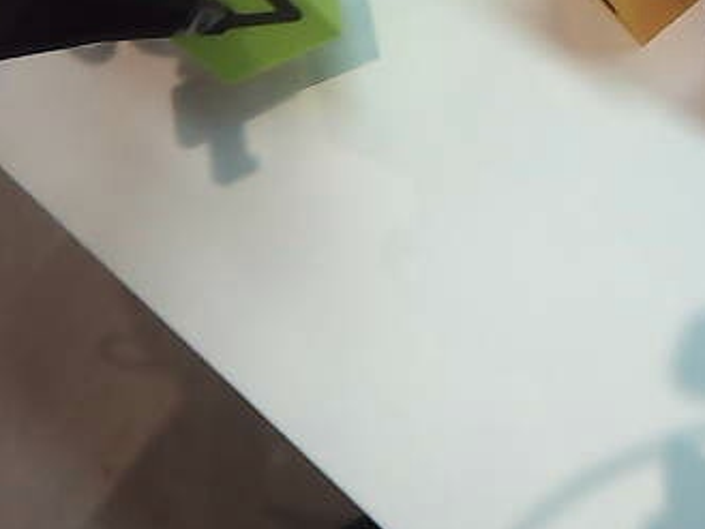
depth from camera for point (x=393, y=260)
That's 35.5 cm.

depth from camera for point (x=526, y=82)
That's 34.6 cm.

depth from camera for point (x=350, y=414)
That's 34.8 cm.

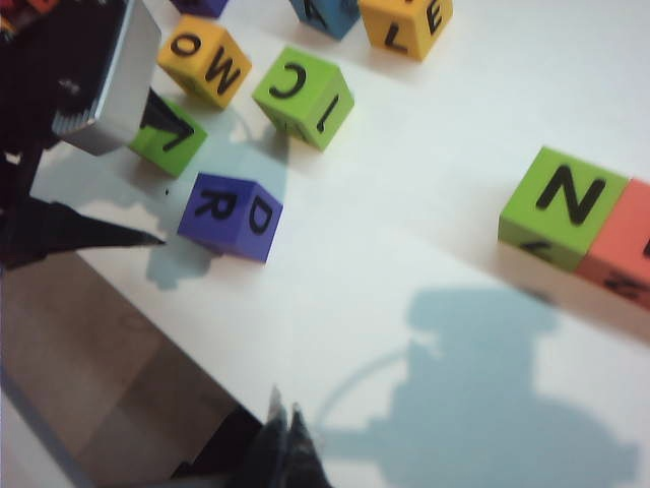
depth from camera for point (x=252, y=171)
That's 39.3 cm.

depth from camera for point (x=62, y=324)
That's 151.3 cm.

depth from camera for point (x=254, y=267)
That's 36.5 cm.

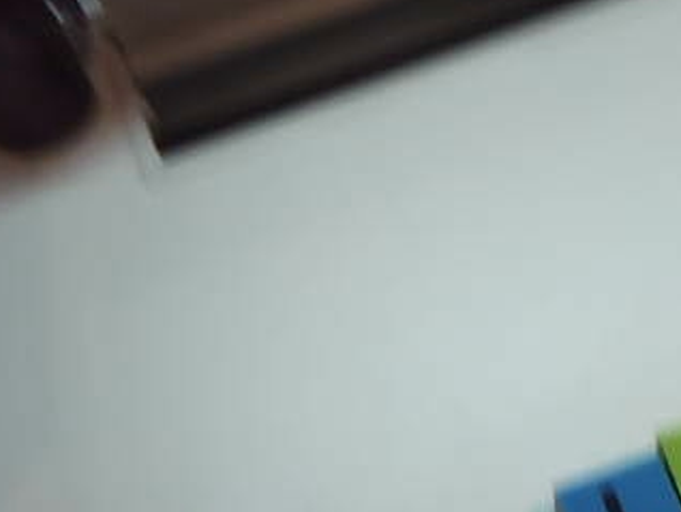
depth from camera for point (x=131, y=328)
That's 57.3 cm.

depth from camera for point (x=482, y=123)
That's 60.5 cm.

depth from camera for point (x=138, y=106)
That's 66.2 cm.

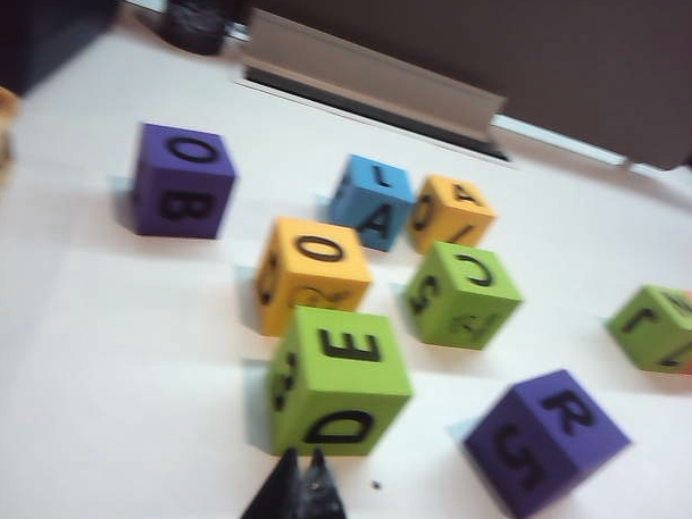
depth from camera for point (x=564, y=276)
That's 49.8 cm.

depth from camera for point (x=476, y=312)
That's 33.0 cm.

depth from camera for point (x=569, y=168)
That's 79.6 cm.

